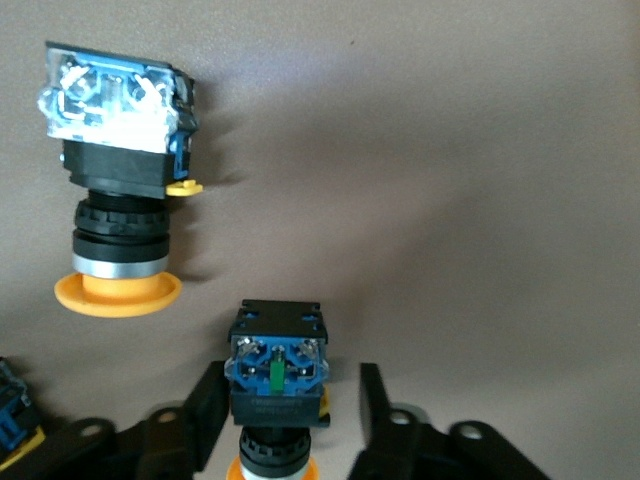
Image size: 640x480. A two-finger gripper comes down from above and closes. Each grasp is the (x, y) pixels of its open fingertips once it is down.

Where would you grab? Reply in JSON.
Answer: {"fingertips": [[205, 351], [353, 356]]}

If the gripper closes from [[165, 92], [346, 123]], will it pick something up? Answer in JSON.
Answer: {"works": false, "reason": "finger_hits_object"}

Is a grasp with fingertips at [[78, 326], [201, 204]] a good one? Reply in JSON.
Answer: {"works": false, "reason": "finger_hits_object"}

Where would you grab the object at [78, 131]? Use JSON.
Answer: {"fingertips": [[59, 174], [236, 198]]}

